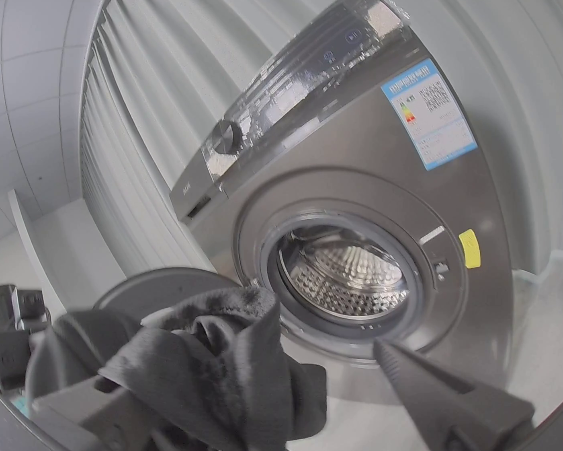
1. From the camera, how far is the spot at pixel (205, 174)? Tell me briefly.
Approximately 39.9 cm.
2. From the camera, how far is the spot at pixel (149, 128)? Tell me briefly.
Approximately 110.5 cm.
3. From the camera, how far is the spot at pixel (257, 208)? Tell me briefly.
Approximately 38.4 cm.
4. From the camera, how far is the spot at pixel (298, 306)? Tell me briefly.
Approximately 49.8 cm.
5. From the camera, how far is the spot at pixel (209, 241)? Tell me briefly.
Approximately 50.4 cm.
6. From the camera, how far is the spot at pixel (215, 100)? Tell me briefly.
Approximately 81.7 cm.
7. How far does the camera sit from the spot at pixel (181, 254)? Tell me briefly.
Somewhere near 152.1 cm.
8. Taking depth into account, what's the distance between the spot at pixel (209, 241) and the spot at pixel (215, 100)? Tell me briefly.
Close to 67.4 cm.
